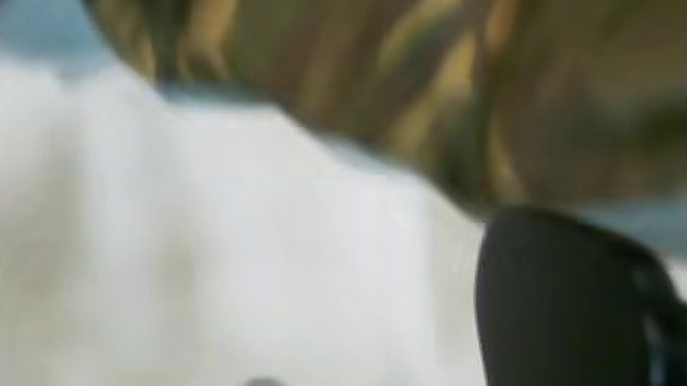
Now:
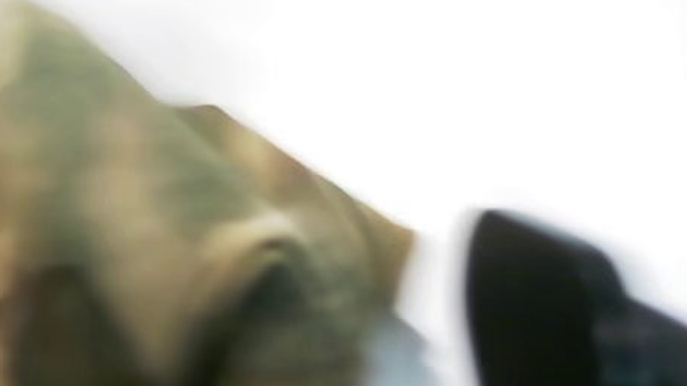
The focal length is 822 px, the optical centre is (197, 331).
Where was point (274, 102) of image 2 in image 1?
out of view
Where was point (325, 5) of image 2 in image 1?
out of view
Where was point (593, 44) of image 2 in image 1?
out of view
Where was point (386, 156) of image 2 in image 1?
out of view
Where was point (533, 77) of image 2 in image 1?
out of view
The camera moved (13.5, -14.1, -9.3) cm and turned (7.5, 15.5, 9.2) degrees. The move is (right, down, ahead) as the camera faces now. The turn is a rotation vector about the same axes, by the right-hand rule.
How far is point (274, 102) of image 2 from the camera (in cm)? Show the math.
In image 1: out of view, so can't triangulate
Depth by eye ≈ 22.5 cm
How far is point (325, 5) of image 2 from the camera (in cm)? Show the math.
In image 1: out of view, so can't triangulate
Depth by eye ≈ 22.2 cm
